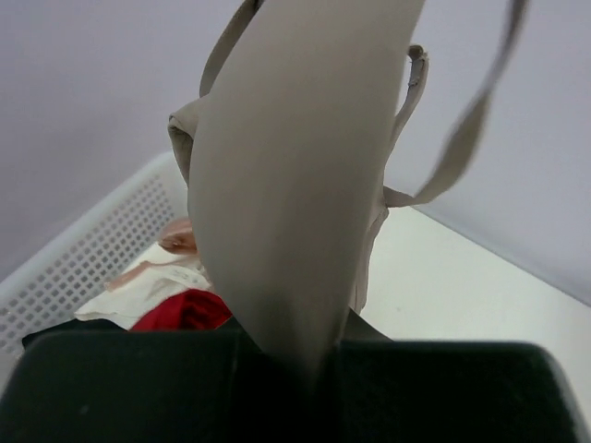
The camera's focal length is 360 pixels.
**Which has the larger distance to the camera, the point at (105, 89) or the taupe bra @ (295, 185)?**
the point at (105, 89)

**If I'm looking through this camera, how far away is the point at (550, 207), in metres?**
roughly 0.543 metres

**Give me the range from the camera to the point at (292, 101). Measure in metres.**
roughly 0.070 metres

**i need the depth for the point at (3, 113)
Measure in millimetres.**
roughly 290 millimetres

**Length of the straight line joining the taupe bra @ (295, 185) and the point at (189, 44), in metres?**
roughly 0.433 metres

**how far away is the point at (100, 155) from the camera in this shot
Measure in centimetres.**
roughly 39.9 centimetres

